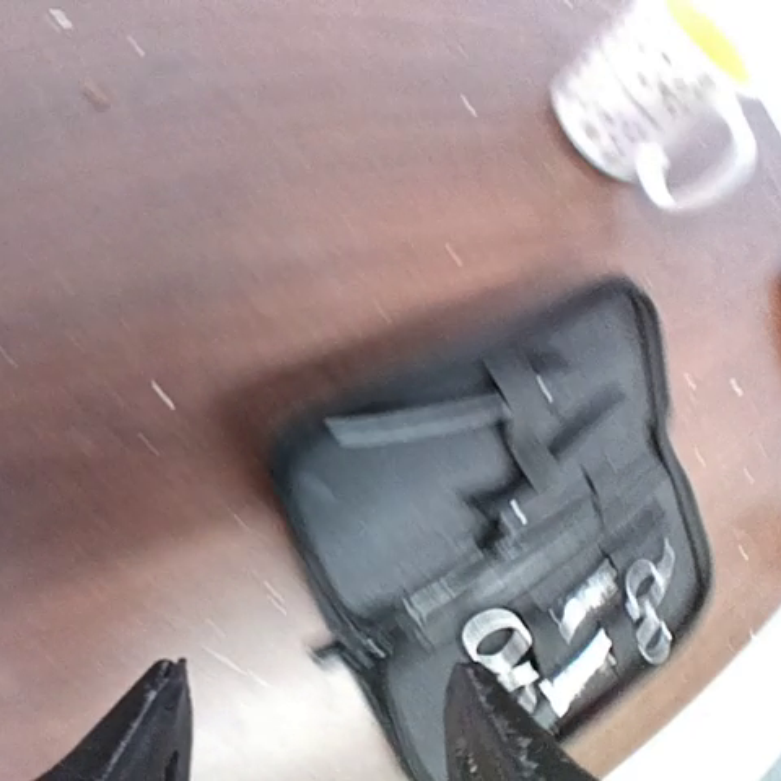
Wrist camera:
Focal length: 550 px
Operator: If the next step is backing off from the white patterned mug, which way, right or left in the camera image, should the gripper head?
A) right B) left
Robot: B)
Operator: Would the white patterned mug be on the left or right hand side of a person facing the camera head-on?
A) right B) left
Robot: B)
